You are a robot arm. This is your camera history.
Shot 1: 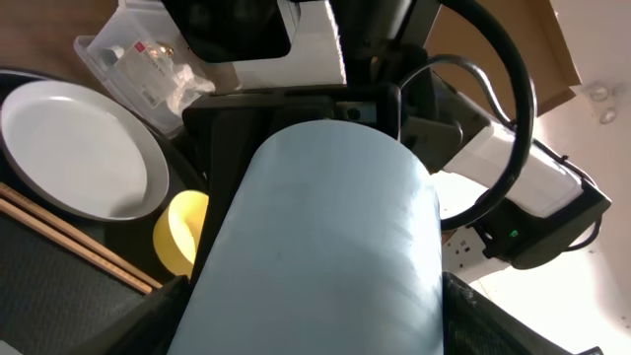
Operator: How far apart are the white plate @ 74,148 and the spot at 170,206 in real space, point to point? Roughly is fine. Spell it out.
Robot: twelve centimetres
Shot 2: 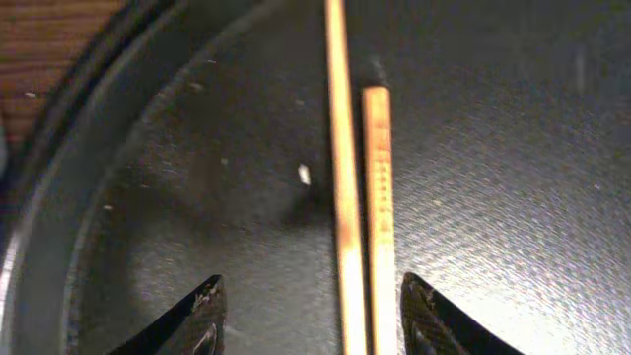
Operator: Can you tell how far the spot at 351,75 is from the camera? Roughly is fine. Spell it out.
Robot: eleven centimetres
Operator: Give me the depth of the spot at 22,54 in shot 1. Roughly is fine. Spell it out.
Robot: thirty-eight centimetres
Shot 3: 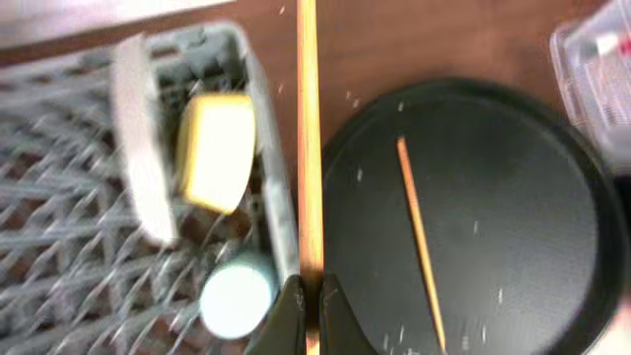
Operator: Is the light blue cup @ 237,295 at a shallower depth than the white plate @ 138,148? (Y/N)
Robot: N
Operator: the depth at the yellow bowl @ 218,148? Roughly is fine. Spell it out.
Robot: twenty-six centimetres
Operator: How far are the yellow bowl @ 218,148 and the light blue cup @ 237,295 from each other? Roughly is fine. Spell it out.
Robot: thirteen centimetres
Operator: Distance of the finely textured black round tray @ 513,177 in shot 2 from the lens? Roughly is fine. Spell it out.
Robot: twelve centimetres
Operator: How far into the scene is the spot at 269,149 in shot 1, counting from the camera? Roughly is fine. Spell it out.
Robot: eleven centimetres
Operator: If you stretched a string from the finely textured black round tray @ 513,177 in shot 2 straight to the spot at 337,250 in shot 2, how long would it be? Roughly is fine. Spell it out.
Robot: seven centimetres
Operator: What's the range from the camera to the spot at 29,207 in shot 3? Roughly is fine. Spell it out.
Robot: thirty-eight centimetres
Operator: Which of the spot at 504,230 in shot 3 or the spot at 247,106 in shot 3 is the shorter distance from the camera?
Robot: the spot at 247,106 in shot 3
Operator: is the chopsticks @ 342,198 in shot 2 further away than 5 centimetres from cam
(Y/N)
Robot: Y
